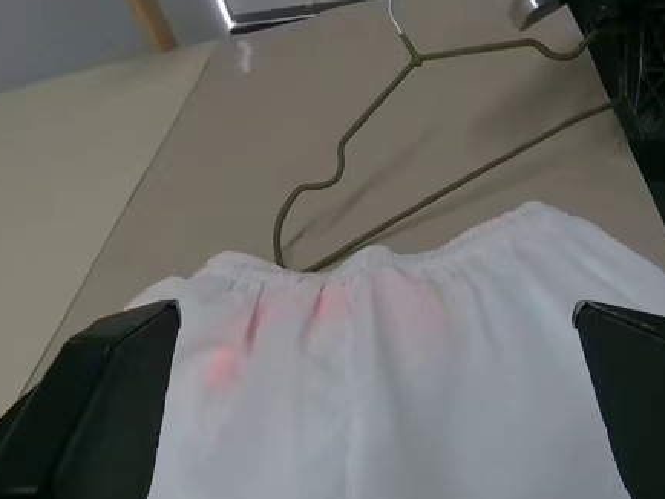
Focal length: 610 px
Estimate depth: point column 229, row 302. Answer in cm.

Roughly 34.1 cm.

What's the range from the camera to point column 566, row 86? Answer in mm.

Approximately 451 mm.

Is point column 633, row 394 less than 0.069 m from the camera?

No.

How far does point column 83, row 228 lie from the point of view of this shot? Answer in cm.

It's 48.3 cm away.

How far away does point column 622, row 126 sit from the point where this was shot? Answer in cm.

Point column 622, row 126 sits about 39.6 cm away.

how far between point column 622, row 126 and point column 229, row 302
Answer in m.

Around 0.272 m, point to point.

